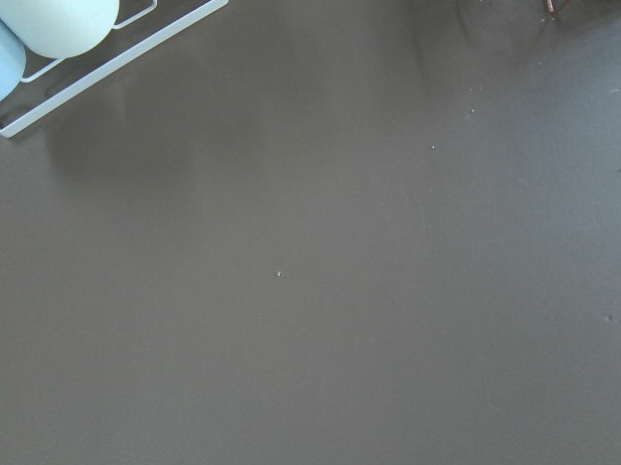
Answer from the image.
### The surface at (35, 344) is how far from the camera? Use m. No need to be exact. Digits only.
0.38

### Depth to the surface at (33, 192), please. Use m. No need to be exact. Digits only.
0.39

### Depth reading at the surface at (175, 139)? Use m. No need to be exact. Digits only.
0.40

